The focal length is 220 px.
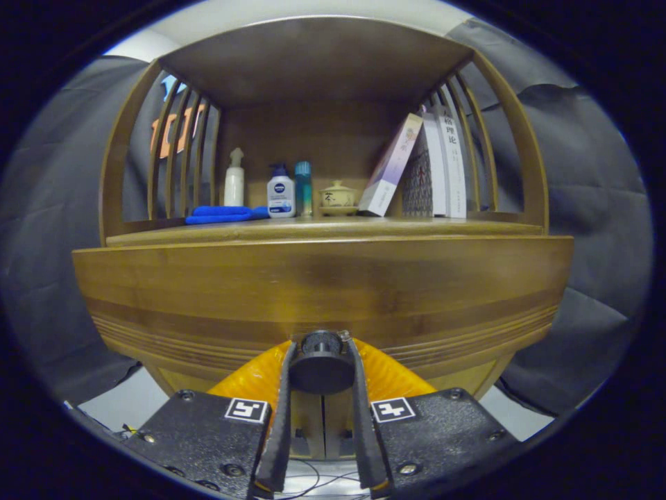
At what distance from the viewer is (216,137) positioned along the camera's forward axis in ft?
1.436

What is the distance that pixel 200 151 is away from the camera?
1.249 feet

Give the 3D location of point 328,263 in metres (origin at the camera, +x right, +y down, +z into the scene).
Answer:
(-0.003, 0.010, 0.148)

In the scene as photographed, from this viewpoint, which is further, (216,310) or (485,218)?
(485,218)

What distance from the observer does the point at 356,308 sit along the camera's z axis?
152 mm

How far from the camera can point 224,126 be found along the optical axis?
17.84 inches

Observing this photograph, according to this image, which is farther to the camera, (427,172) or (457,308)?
(427,172)

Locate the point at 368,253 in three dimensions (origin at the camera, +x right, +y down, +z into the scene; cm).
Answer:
(2.4, 0.3, 14.9)

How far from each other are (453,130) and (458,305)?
0.375 metres

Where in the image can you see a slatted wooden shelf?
(320, 62)

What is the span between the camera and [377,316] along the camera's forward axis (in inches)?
6.09

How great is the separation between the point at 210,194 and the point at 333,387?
1.734 feet

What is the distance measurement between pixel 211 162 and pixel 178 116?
0.623ft

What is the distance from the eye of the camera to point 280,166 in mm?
457

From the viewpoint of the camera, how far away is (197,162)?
1.249ft

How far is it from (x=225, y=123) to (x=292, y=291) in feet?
1.912

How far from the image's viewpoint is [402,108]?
1.526 feet

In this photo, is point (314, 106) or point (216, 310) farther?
point (314, 106)
